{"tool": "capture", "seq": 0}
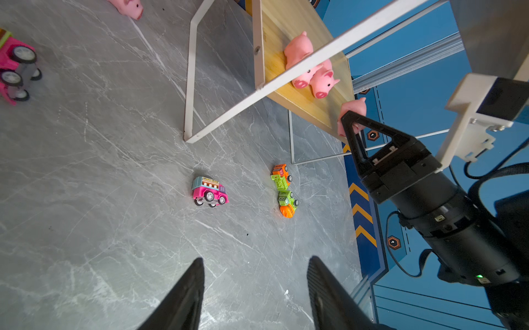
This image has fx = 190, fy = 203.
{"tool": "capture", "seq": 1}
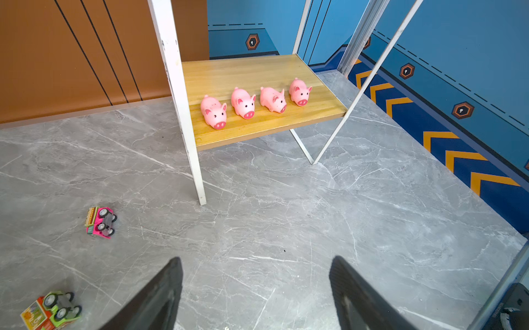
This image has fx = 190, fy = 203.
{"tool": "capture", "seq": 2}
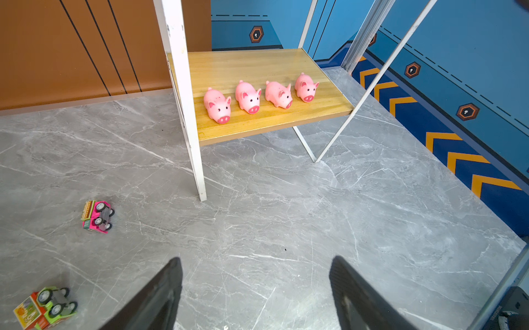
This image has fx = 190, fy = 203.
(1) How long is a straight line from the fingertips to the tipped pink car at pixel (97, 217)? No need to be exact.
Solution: 321 millimetres
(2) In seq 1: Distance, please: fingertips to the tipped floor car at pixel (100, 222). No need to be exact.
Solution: 331 millimetres
